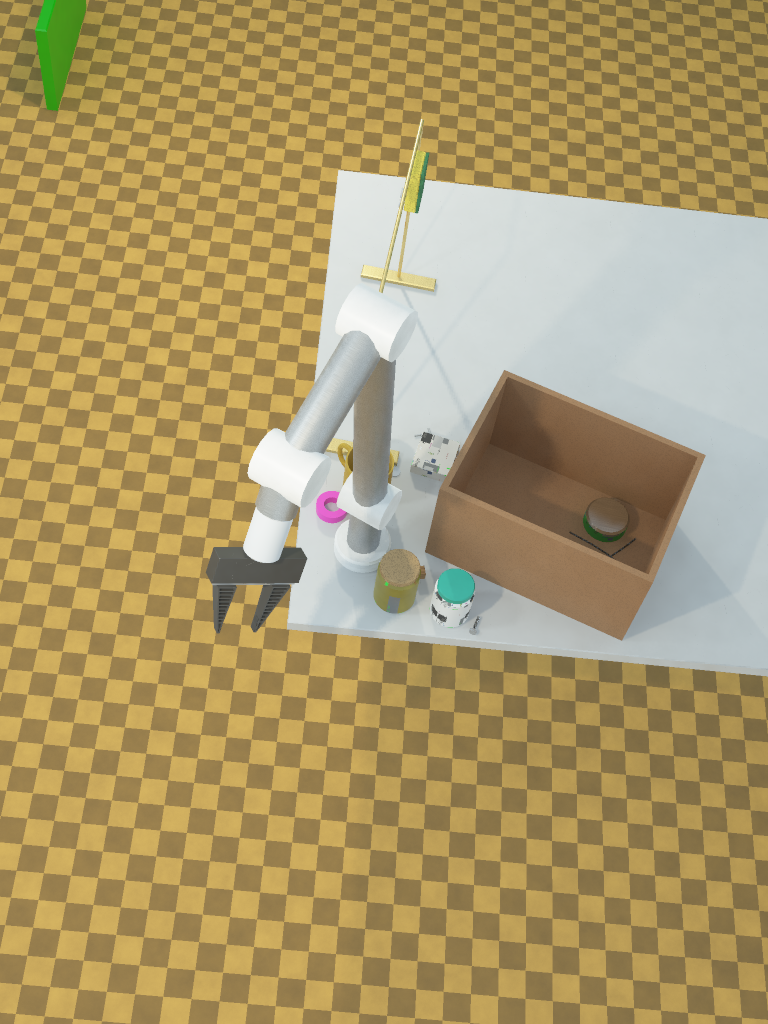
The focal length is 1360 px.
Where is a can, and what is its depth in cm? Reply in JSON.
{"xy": [606, 519], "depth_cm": 259.7}
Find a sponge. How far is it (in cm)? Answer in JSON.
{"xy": [416, 183], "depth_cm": 250.3}
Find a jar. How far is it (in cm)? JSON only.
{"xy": [397, 581], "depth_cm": 239.5}
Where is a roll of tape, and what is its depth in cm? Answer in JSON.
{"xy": [325, 512], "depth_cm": 256.9}
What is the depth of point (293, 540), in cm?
349.7
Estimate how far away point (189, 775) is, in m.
3.139
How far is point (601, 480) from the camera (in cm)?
264.3
